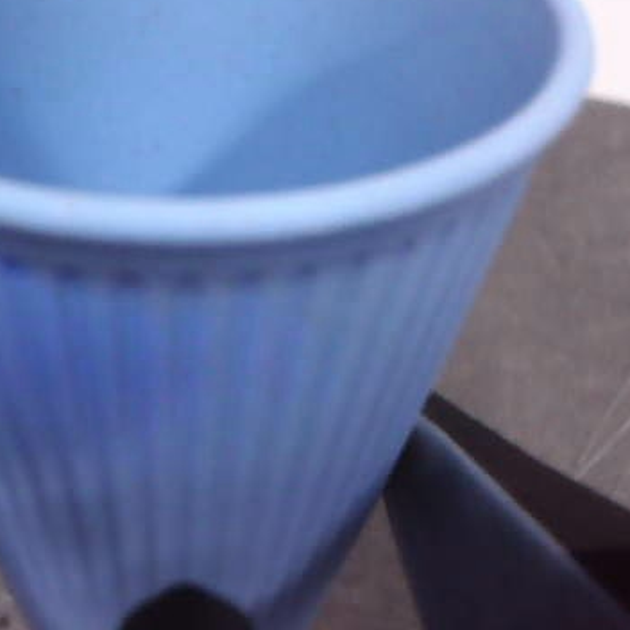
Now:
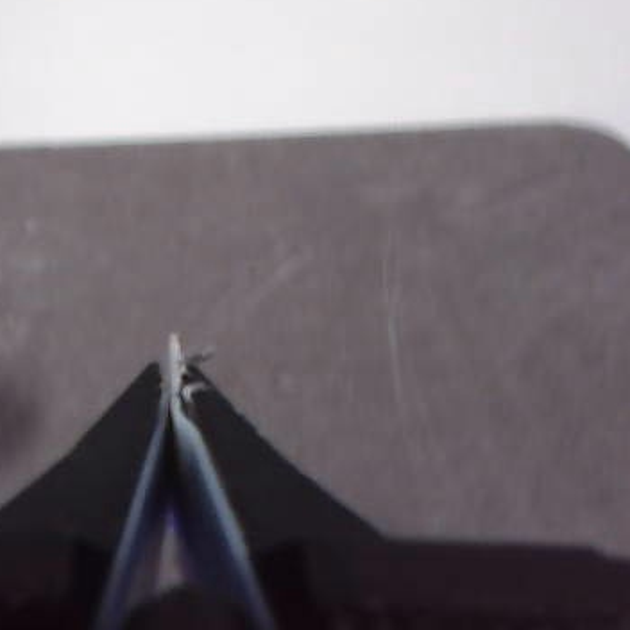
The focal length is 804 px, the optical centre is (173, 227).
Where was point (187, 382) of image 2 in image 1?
on the gripper
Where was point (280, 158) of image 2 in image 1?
out of view
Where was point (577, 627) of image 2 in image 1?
on the gripper
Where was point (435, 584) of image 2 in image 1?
on the gripper
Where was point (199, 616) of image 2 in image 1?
on the gripper
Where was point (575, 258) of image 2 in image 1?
out of view
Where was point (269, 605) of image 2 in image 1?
on the gripper
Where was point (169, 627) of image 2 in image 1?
on the gripper
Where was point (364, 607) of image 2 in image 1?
on the gripper
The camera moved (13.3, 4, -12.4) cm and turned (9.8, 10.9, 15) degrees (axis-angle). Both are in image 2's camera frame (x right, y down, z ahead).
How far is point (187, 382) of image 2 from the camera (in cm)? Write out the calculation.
Match in image 1: it moves with the camera, so can't triangulate
Depth by eye ≈ 11.9 cm
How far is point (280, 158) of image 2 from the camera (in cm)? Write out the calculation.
Match in image 1: out of view, so can't triangulate
Depth by eye ≈ 75.0 cm
